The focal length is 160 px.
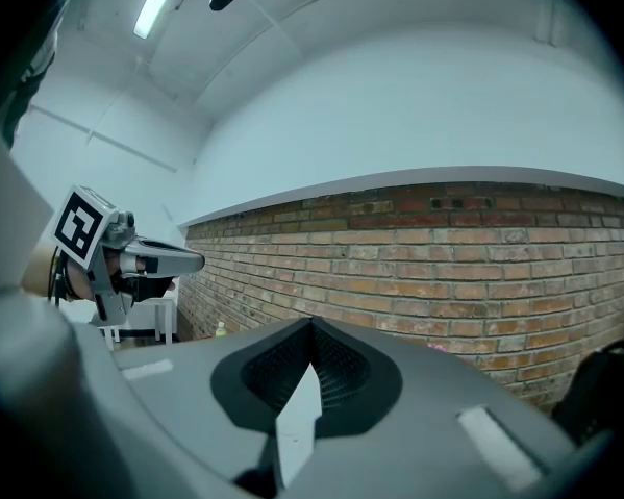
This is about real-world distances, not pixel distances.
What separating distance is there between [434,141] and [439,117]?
0.395ft

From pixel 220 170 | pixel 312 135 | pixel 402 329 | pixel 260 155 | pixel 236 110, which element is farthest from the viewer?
pixel 236 110

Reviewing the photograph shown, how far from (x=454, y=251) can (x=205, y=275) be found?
1.55 m

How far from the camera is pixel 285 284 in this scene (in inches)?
27.97

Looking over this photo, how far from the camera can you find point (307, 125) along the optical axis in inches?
24.71

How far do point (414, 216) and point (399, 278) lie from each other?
0.22 meters

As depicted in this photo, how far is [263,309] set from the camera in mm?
758

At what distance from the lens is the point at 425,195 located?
464 millimetres

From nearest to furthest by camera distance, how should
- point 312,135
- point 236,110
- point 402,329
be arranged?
1. point 402,329
2. point 312,135
3. point 236,110

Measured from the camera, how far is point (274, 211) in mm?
838

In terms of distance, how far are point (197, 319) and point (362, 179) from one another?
1.59m

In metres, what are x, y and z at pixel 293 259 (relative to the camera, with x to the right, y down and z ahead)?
(-0.086, 0.048, 0.714)

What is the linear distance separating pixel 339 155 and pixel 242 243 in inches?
29.85

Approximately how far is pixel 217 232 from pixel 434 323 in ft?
4.72

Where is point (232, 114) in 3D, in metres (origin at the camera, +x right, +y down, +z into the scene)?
(-0.929, -1.563, 1.353)

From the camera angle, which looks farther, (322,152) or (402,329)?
(322,152)

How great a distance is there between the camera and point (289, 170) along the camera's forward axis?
62.9cm

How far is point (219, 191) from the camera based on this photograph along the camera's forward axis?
97.3cm

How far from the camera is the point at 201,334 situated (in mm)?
1077

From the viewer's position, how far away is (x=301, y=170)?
59.0cm

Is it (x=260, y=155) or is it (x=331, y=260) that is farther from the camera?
(x=260, y=155)

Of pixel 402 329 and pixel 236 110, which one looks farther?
pixel 236 110

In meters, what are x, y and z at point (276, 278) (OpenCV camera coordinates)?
(-0.171, 0.142, 0.747)
